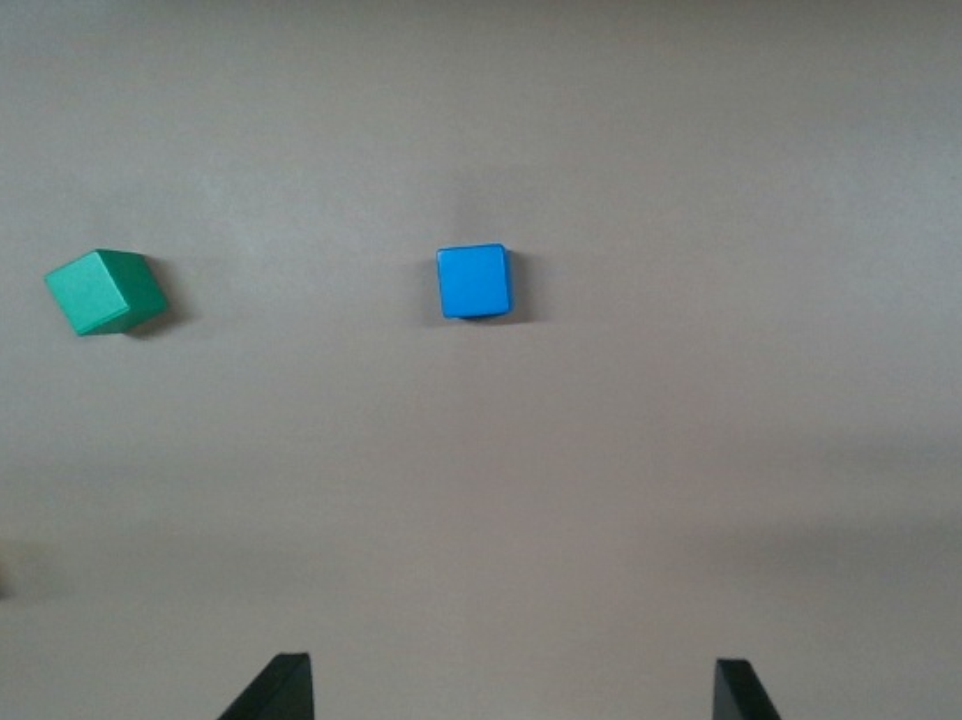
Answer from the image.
What's the blue cube seen at 473,272's width?
[A] 5 cm
[B] 17 cm
[C] 9 cm
[A]
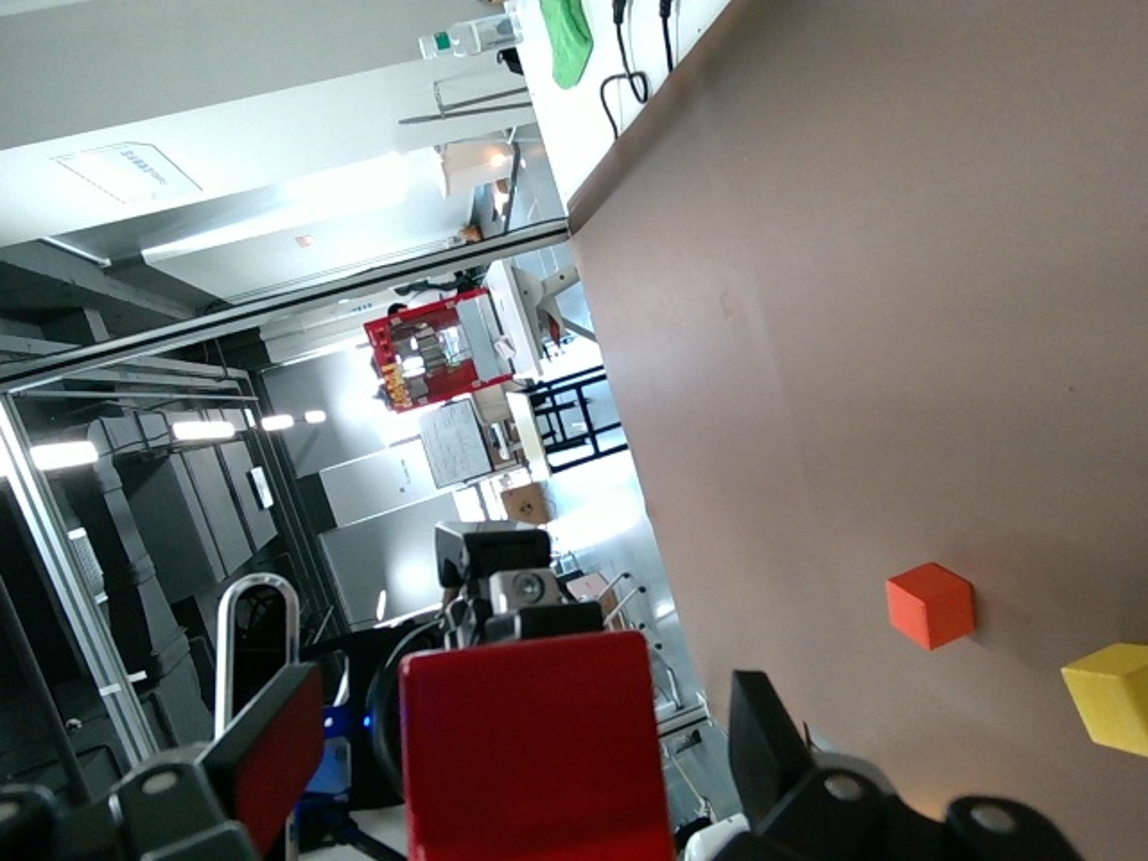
What's the block seen at 930,600's width?
[A] 19 cm
[B] 31 cm
[C] 7 cm
[D] 12 cm
[C]
